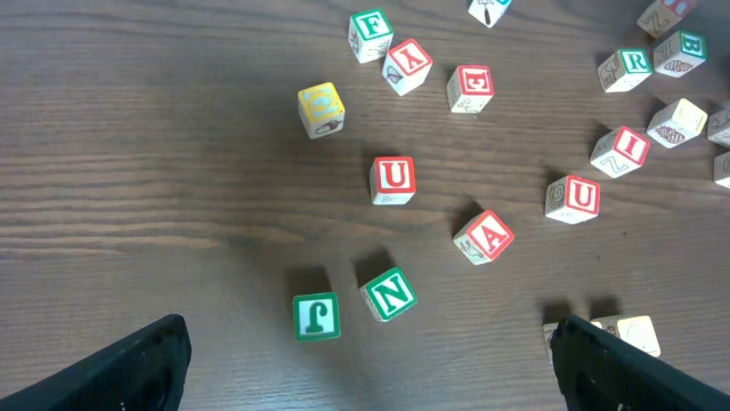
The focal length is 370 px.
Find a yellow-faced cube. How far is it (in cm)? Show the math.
Location: (321, 103)
Edges: (313, 87), (329, 132)
Size in pixels = sqrt((329 - 313)^2 + (132 - 87)^2) = 48 px
Real size ≈ 3.8 cm
Distance from the camera = focal length * real size / size in pixels = 370 * 3.8 / 48 = 29.3 cm
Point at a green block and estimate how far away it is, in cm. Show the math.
Location: (315, 306)
Edges: (314, 295), (319, 339)
Size in pixels = sqrt((319 - 314)^2 + (339 - 295)^2) = 44 px
Real size ≈ 2.9 cm
Distance from the camera = focal length * real size / size in pixels = 370 * 2.9 / 44 = 24.4 cm
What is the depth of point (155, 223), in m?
0.283
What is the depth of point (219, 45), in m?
0.333
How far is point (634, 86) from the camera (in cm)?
38.7
